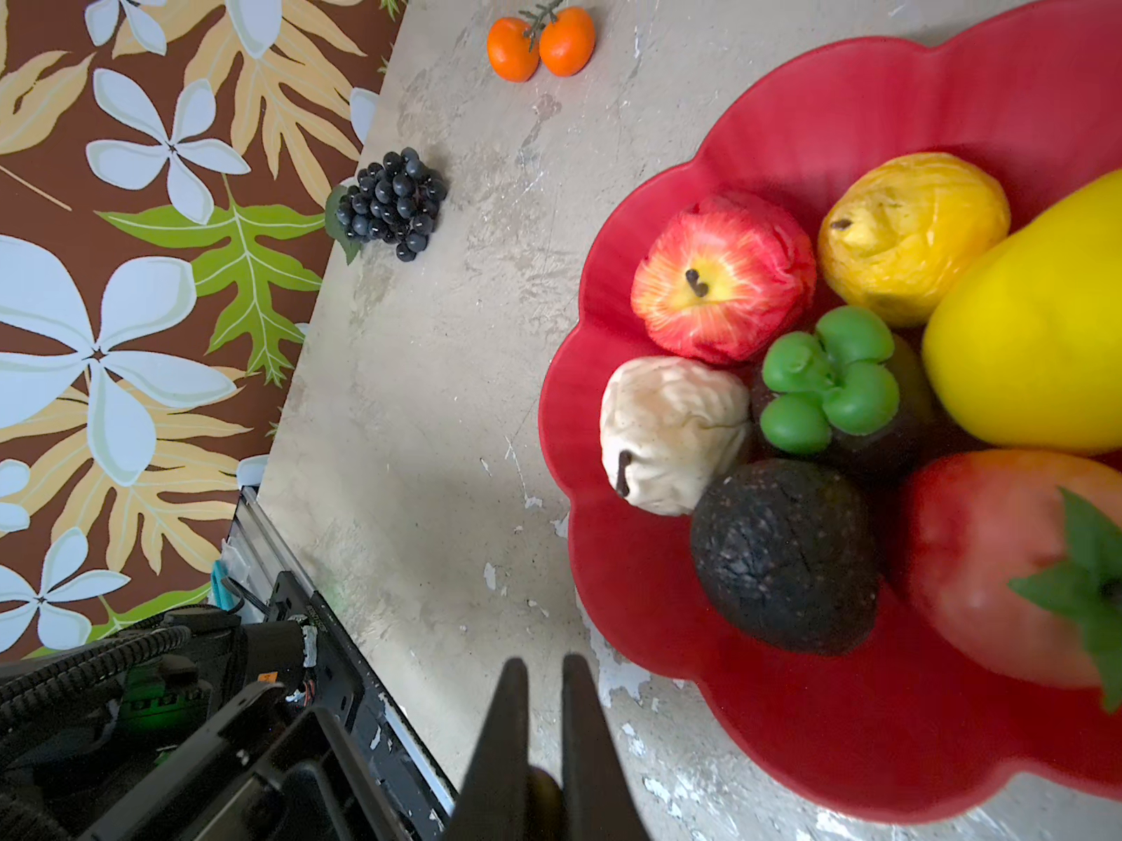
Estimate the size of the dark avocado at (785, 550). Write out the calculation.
Actual size ≈ 5.6 cm
Opposite edges: (776, 647), (795, 459)
Size in pixels = √((795 - 776)² + (647 - 459)²) = 189 px
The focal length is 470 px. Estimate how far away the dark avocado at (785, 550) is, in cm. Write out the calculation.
Depth = focal length × actual size / size in pixels = 470 × 5.6 / 189 = 13.9 cm
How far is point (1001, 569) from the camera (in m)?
0.119
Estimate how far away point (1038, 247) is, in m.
0.126
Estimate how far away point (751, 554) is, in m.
0.144
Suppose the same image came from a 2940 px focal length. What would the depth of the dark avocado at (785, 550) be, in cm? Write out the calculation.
Depth = focal length × actual size / size in pixels = 2940 × 5.6 / 189 = 87.1 cm
